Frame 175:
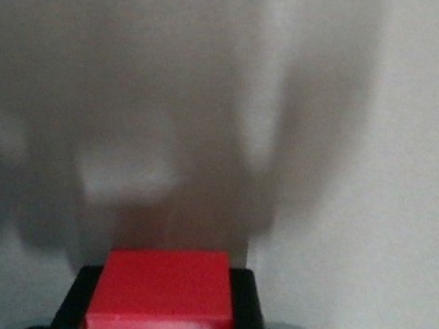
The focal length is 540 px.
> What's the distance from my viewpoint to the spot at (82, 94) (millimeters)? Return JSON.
{"value_mm": 145}
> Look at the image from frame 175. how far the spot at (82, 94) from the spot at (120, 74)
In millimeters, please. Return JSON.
{"value_mm": 12}
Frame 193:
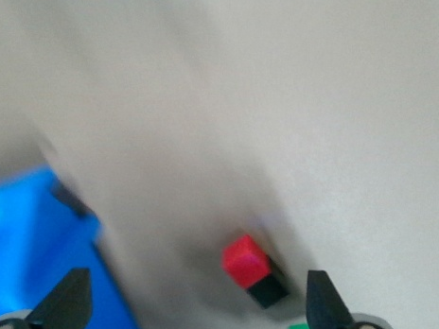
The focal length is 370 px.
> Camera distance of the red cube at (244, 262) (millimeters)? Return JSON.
{"value_mm": 359}
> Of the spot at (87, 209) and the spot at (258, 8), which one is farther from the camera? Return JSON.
{"value": "spot at (87, 209)"}
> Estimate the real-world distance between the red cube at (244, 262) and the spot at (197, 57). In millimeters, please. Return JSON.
{"value_mm": 203}
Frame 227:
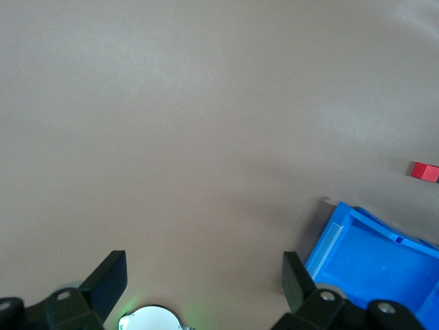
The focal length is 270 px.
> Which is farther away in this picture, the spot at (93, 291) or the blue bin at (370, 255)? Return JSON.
{"value": "blue bin at (370, 255)"}
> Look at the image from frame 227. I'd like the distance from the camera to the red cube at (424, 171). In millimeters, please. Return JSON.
{"value_mm": 599}
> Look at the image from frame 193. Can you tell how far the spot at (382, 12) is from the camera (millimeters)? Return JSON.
{"value_mm": 333}
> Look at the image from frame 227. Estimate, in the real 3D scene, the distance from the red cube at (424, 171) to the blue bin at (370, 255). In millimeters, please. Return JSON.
{"value_mm": 240}
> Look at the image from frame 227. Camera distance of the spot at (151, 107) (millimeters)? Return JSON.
{"value_mm": 607}
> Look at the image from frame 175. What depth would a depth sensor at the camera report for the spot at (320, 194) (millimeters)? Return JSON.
{"value_mm": 161}
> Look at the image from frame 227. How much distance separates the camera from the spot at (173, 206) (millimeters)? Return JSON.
{"value_mm": 653}
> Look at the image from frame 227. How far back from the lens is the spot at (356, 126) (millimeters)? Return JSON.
{"value_mm": 610}
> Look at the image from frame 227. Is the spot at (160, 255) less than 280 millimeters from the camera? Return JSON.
{"value": false}
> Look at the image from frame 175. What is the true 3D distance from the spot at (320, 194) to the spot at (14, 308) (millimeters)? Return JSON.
{"value_mm": 102}
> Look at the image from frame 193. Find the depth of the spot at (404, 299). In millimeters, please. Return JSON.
{"value_mm": 419}
